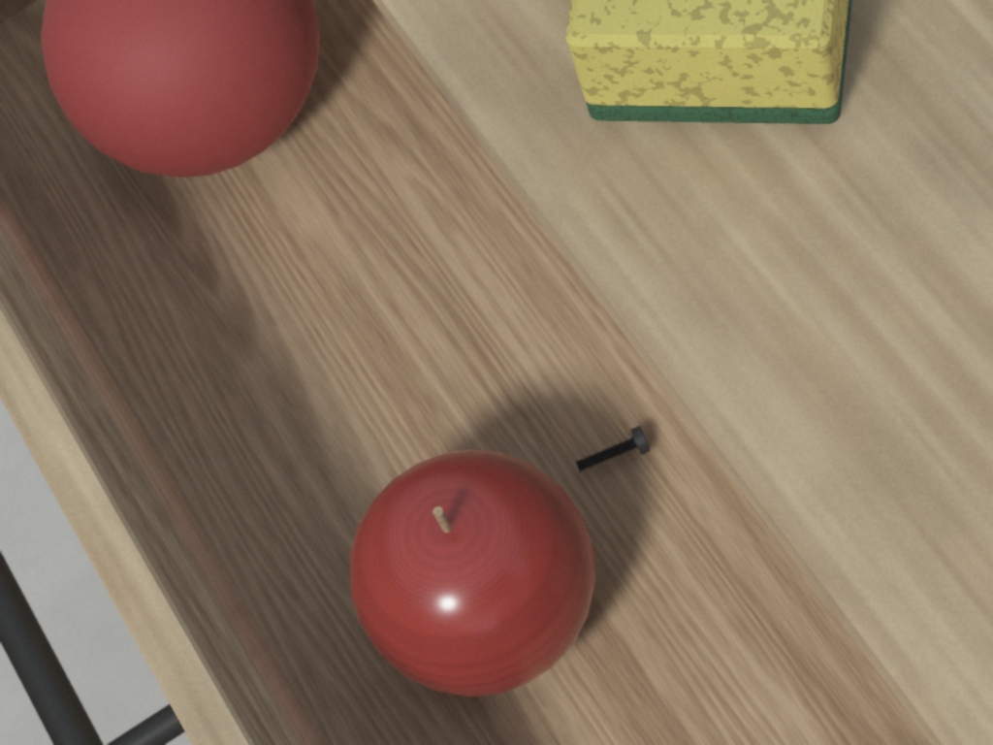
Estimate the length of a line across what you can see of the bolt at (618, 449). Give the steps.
Physical size ≈ 2.0 cm
Edge pixels: (578, 466), (645, 438)
Size in the image = √((645 − 578)² + (466 − 438)²) = 73 px
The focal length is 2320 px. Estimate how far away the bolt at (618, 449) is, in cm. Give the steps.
Depth = focal length × physical size ÷ size in the image = 2320 × 2.0 ÷ 73 = 63.6 cm
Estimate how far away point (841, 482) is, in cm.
50.5
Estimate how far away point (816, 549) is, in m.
0.50
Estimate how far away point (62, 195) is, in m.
0.71
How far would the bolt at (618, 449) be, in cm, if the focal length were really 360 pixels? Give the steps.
Depth = focal length × physical size ÷ size in the image = 360 × 2.0 ÷ 73 = 9.9 cm
